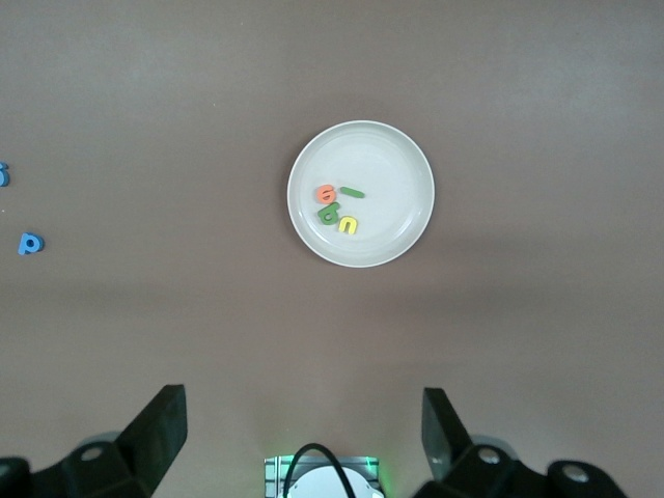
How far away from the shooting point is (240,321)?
607 millimetres

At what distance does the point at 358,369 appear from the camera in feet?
2.096

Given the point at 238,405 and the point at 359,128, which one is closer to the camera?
the point at 359,128

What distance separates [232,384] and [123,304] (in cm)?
20.6

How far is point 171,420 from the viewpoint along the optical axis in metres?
0.136

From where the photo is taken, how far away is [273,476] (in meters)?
0.687

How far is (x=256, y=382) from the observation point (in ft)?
2.090

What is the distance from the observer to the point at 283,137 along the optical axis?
21.16 inches

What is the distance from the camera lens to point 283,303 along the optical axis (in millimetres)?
602

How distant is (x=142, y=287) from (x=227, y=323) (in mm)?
133

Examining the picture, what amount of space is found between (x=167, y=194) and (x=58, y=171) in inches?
5.72

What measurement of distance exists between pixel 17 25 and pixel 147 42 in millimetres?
155

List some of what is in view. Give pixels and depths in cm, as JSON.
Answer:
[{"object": "beige plate", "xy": [392, 222], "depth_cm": 57.1}]

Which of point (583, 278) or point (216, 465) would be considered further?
point (216, 465)

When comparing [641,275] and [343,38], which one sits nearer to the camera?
[343,38]

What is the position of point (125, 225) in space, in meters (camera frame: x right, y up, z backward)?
(-0.294, 0.035, -0.560)

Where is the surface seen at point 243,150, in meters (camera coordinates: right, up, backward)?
(-0.123, 0.134, -0.540)

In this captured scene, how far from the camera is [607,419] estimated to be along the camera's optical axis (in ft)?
2.244
